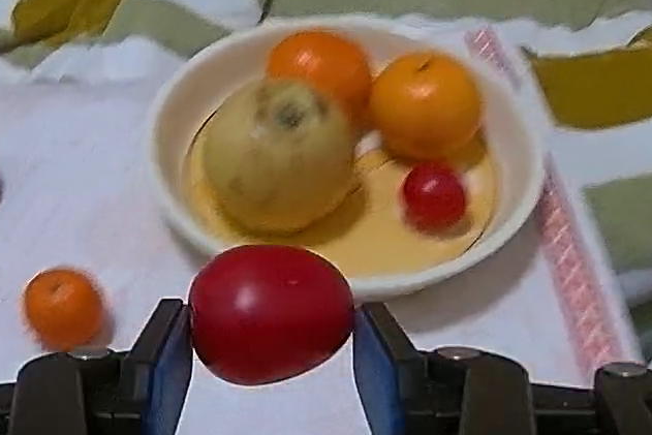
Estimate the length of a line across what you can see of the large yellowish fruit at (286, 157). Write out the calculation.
Physical size ≈ 6.8 cm
Endpoints: (204, 157), (354, 157)
Apparent size = 354 - 204 = 150 px
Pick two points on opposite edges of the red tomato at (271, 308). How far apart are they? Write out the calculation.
Physical size ≈ 2.6 cm
Endpoints: (266, 244), (277, 381)
Apparent size = √((277 - 266)² + (381 - 244)²) = 137 px
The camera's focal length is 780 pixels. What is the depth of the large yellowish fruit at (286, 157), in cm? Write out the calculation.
Depth = focal length × physical size / apparent size = 780 × 6.8 / 150 = 35.4 cm
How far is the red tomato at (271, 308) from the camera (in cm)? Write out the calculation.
Depth = focal length × physical size / apparent size = 780 × 2.6 / 137 = 14.8 cm
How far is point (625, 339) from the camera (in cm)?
30.6
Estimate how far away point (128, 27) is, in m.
0.760
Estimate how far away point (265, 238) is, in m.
0.366
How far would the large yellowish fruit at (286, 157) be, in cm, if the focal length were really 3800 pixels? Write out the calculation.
Depth = focal length × physical size / apparent size = 3800 × 6.8 / 150 = 172.3 cm
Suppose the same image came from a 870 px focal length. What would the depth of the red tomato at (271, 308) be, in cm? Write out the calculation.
Depth = focal length × physical size / apparent size = 870 × 2.6 / 137 = 16.5 cm
